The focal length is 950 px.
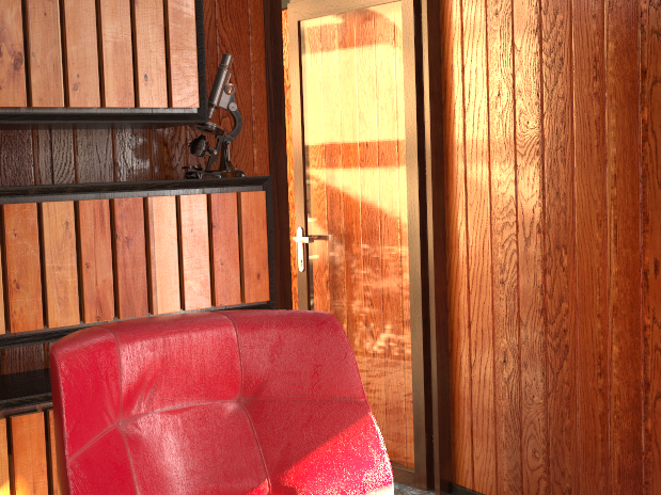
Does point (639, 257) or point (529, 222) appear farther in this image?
point (529, 222)

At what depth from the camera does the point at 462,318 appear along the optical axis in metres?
3.44

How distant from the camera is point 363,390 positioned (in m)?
1.71

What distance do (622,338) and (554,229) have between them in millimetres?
405

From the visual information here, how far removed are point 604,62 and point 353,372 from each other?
1.60 meters

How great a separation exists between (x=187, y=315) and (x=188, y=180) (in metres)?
0.83

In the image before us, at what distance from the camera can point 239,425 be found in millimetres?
1730

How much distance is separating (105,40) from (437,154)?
4.80 feet

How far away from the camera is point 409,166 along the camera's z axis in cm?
351

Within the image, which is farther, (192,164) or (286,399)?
(192,164)

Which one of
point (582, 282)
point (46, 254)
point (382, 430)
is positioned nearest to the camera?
point (46, 254)

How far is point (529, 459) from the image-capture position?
324 cm

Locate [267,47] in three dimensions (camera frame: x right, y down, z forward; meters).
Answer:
(-0.20, -0.64, 2.99)

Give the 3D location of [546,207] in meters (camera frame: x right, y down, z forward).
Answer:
(0.69, -0.13, 3.10)

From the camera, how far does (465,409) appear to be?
3.47 meters

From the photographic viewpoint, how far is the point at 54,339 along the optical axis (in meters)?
2.32

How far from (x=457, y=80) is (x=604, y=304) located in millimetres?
957

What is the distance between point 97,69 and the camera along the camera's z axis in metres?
2.33

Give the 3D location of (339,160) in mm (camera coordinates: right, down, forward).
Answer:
(33, -345, 3761)

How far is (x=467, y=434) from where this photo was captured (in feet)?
11.4

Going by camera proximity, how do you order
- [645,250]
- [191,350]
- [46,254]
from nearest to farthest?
[191,350] → [46,254] → [645,250]

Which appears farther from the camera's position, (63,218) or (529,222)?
(529,222)

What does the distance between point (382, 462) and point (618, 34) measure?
170 centimetres
